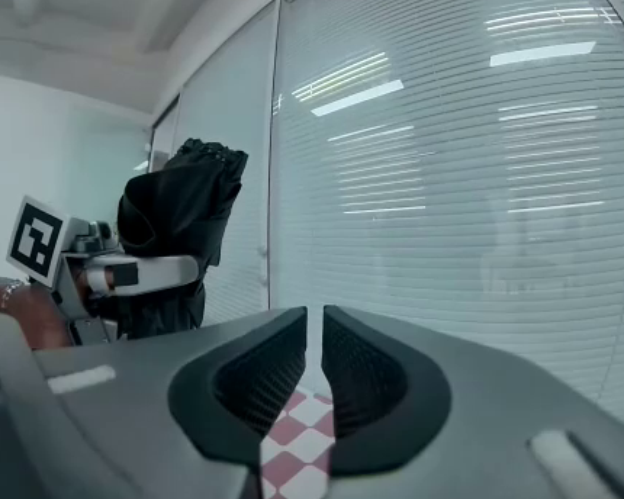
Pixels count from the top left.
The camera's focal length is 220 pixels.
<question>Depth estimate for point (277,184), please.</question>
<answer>27.7 in</answer>
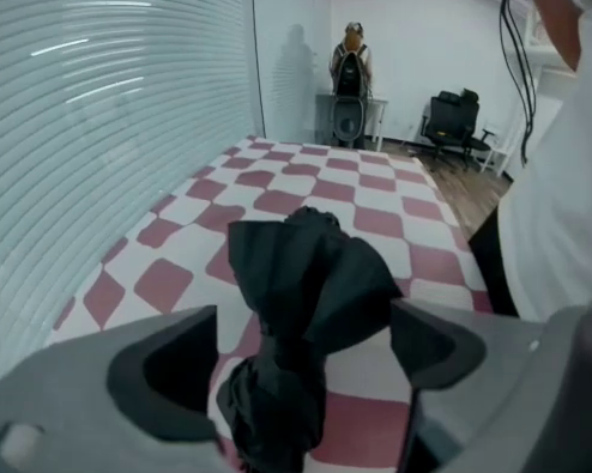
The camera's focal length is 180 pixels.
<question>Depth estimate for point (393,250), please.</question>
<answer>10.7 in</answer>
